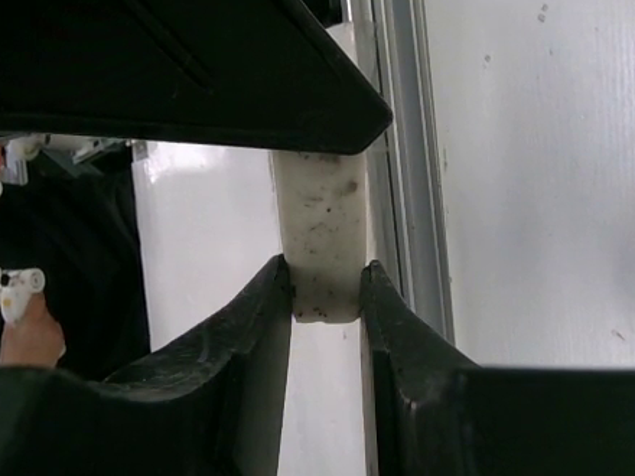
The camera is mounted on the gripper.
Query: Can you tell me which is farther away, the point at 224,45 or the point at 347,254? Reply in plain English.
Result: Given the point at 224,45 and the point at 347,254, the farther one from the lens is the point at 347,254.
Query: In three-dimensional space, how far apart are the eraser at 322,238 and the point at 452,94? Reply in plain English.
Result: The distance of the eraser at 322,238 from the point at 452,94 is about 22.7 cm.
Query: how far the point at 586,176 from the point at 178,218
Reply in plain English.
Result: The distance from the point at 586,176 to the point at 178,218 is 57.4 cm.
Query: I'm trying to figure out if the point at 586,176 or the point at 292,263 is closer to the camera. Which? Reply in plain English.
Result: For the point at 586,176 versus the point at 292,263, closer to the camera is the point at 292,263.
